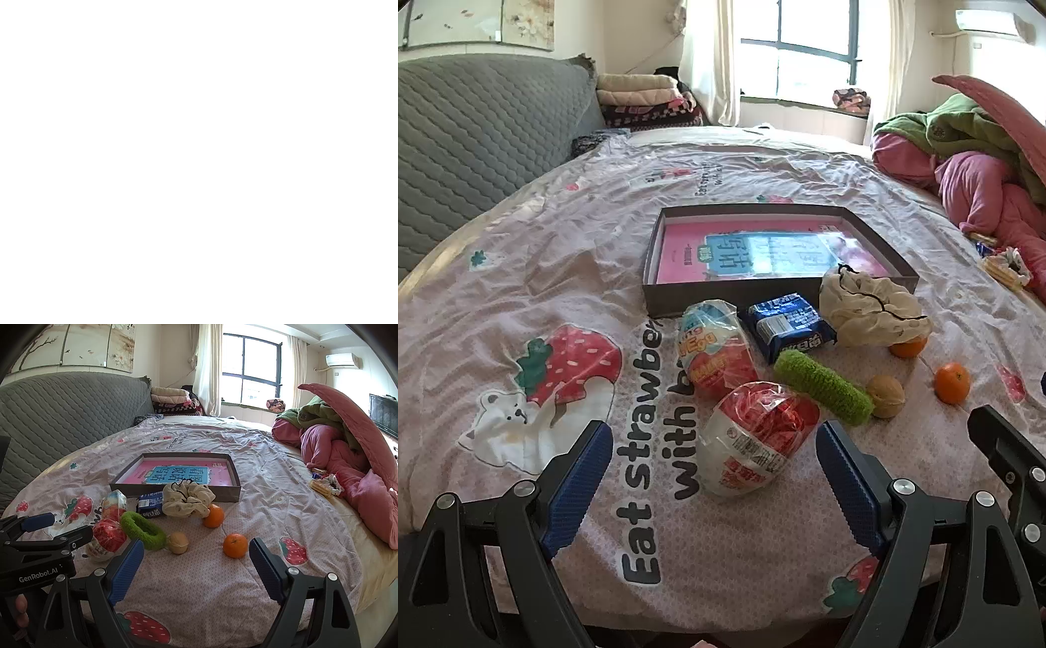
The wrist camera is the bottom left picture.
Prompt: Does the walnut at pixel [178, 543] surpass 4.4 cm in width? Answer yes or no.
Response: no

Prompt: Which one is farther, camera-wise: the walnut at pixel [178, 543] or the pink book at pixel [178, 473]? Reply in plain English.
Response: Comparing the walnut at pixel [178, 543] with the pink book at pixel [178, 473], the object at greater depth is the pink book.

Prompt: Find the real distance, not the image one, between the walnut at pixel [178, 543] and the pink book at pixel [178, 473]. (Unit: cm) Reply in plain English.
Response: The distance separating the walnut at pixel [178, 543] and the pink book at pixel [178, 473] is roughly 25.2 cm.

